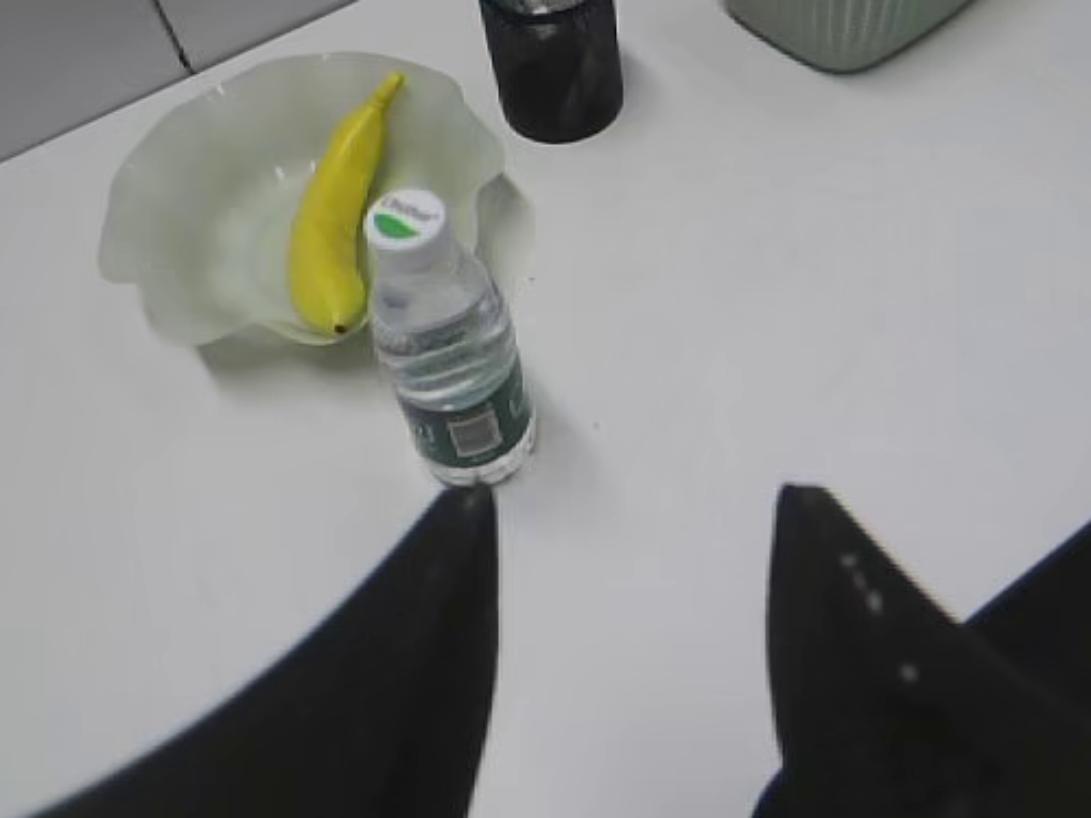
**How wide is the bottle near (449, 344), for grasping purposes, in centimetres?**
Best guess: 5.4 centimetres.

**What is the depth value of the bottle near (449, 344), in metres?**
Estimated at 0.423 metres.

